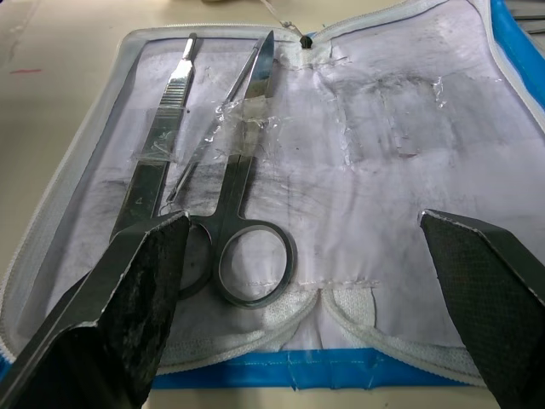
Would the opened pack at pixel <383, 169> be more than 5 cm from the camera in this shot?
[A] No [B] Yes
B

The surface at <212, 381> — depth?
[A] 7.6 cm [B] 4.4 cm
A

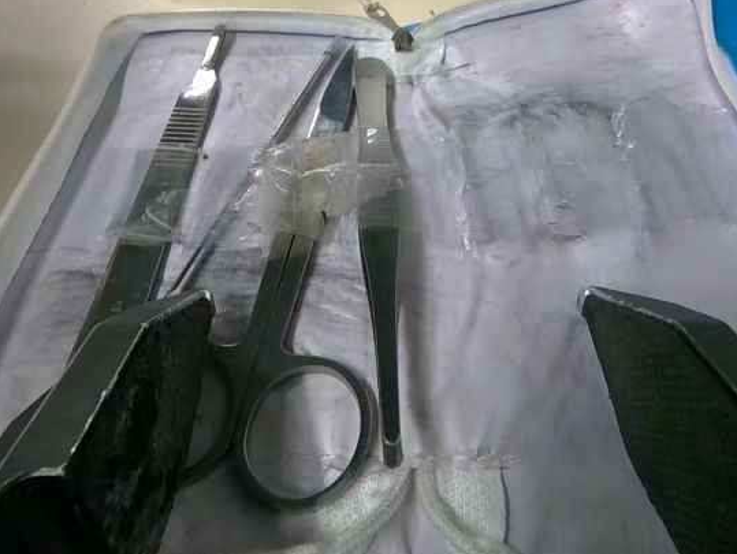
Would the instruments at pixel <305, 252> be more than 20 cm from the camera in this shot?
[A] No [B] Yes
A

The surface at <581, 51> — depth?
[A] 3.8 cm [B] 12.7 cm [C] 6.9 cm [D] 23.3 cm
B

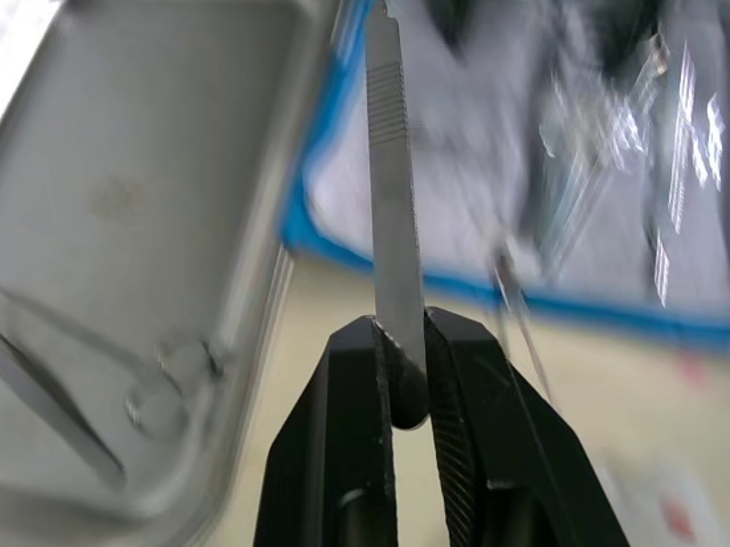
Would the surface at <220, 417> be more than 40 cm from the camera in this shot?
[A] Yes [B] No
B

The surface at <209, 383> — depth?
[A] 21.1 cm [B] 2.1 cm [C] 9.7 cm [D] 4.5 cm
A

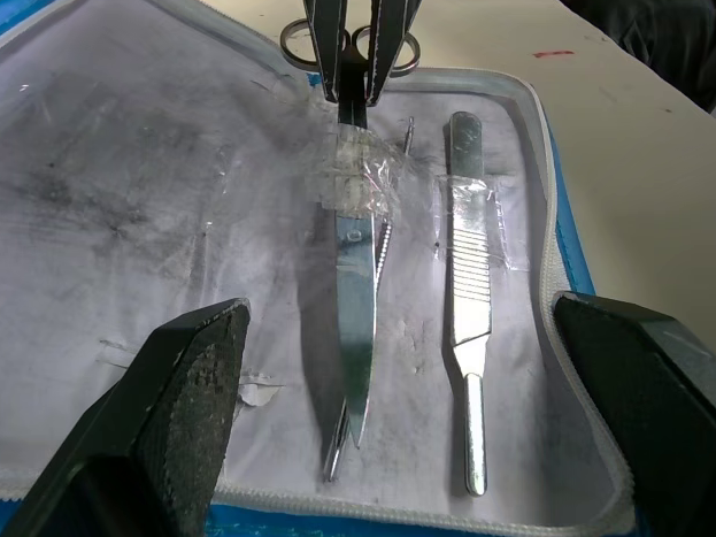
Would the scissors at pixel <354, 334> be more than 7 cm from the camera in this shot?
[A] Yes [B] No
A

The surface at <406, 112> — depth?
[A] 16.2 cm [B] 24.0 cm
A

